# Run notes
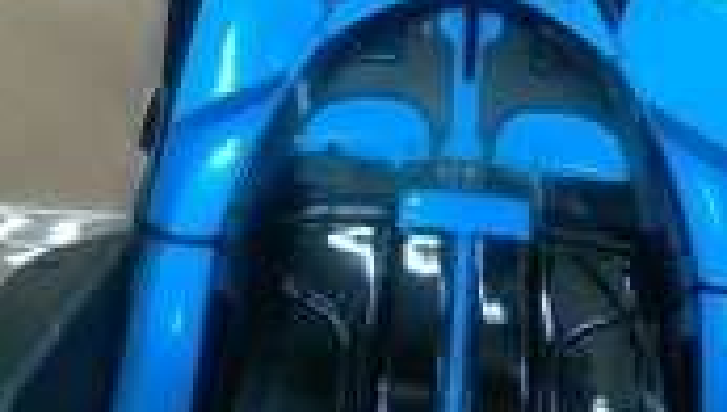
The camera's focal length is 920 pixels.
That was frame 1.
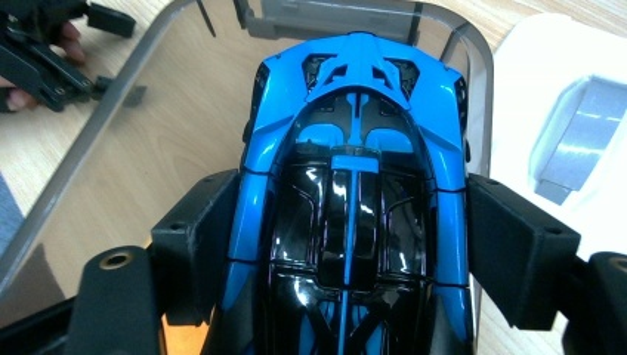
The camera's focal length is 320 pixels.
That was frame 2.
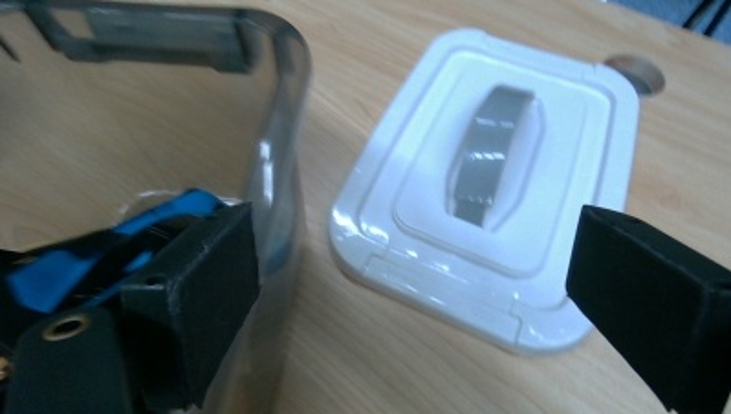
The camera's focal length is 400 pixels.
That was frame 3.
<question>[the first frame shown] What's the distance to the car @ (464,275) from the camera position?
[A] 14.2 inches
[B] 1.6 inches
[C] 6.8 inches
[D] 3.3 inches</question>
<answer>[D] 3.3 inches</answer>
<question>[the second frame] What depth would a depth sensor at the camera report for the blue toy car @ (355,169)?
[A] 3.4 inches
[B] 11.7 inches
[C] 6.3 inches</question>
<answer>[A] 3.4 inches</answer>
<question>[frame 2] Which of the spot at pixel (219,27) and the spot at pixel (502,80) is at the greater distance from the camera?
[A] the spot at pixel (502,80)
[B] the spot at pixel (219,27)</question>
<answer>[A] the spot at pixel (502,80)</answer>
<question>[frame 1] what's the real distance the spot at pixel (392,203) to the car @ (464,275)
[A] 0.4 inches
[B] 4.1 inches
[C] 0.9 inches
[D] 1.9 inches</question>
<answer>[A] 0.4 inches</answer>
